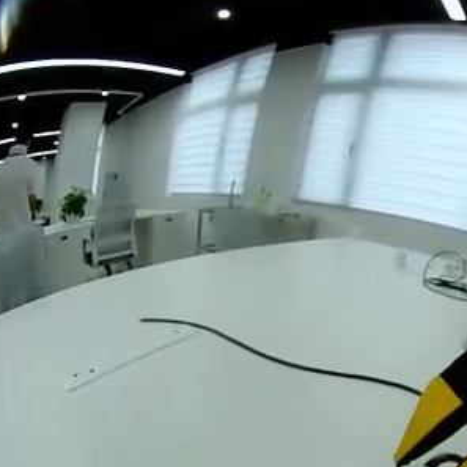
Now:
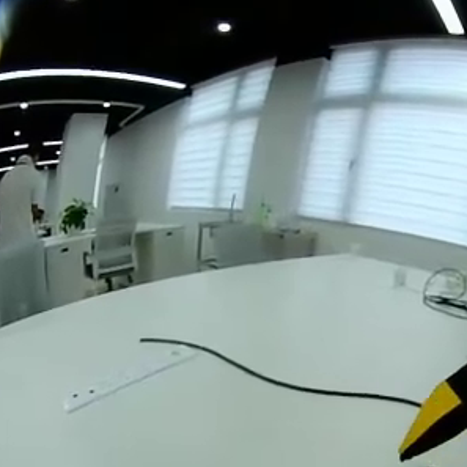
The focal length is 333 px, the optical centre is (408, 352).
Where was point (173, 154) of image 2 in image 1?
[172, 141]
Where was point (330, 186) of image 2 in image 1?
[330, 170]
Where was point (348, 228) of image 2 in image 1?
[348, 212]
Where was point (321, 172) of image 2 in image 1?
[321, 156]
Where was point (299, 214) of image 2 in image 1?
[299, 198]
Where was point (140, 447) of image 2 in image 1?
[140, 425]
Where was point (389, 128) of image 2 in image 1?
[389, 112]
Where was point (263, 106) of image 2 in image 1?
[262, 91]
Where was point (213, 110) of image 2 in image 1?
[212, 97]
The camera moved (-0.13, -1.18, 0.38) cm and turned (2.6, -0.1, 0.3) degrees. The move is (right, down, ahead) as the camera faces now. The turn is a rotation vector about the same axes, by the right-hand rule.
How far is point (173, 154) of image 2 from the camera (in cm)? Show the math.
In image 1: (172, 141)
Lens distortion: too large to triangulate
Depth ≈ 329.2 cm
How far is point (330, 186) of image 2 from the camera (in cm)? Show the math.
In image 1: (330, 170)
Lens distortion: too large to triangulate
Depth ≈ 265.1 cm
